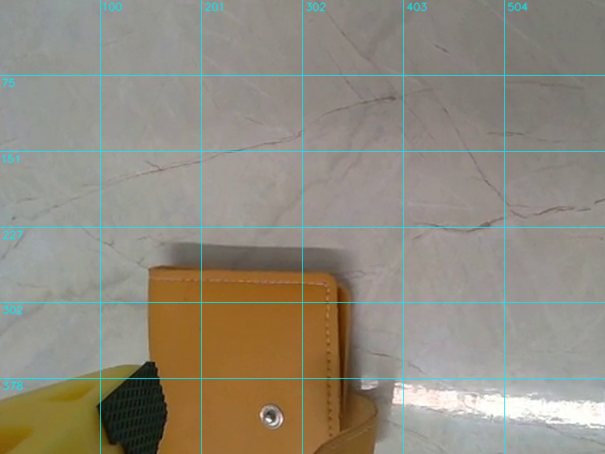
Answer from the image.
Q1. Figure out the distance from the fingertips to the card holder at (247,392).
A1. 121 millimeters

